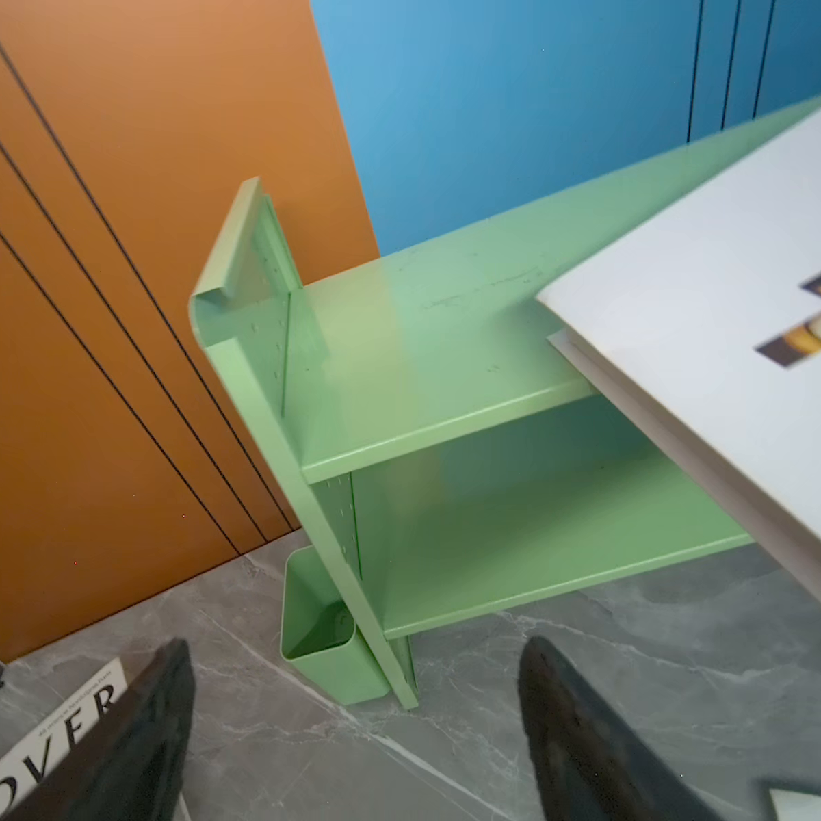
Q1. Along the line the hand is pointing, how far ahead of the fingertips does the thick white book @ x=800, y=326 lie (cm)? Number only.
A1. 7

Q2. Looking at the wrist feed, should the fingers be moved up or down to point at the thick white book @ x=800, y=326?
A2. up

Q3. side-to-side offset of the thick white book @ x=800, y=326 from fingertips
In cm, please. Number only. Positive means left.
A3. -14

